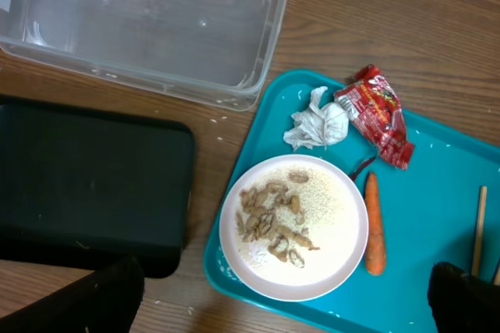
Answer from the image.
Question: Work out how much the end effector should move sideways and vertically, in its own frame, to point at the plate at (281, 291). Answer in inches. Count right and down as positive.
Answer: (-0.3, 9.5)

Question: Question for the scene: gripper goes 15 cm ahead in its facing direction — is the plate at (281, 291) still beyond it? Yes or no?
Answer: yes

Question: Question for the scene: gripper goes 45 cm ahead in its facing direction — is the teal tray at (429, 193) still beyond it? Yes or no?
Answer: no

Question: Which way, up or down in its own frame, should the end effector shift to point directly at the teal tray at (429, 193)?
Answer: down

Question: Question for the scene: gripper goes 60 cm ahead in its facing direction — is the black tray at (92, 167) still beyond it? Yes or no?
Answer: no

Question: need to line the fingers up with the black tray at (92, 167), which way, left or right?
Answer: left

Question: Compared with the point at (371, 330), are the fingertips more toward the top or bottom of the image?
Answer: top

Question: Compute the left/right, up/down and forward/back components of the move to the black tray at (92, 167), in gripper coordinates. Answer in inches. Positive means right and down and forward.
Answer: (-9.7, 3.7, 10.5)

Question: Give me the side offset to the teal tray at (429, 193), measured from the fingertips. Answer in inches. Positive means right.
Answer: 7.5

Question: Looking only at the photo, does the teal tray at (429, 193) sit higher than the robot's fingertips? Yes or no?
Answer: yes

